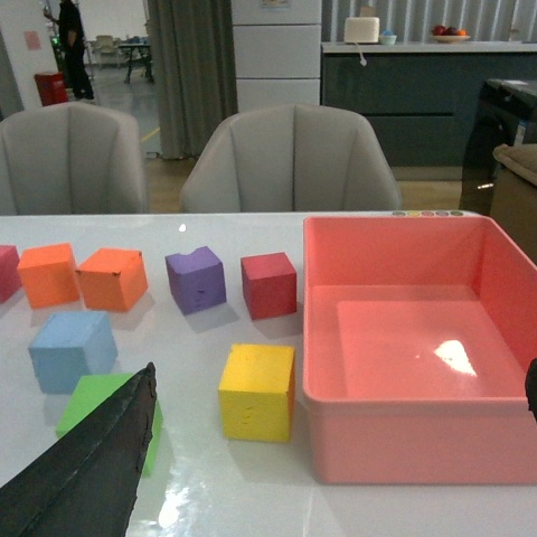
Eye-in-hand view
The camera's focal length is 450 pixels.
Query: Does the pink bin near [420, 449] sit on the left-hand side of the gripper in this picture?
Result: No
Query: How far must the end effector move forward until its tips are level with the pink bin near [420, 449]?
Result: 147 millimetres
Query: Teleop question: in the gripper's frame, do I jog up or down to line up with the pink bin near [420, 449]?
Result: Down
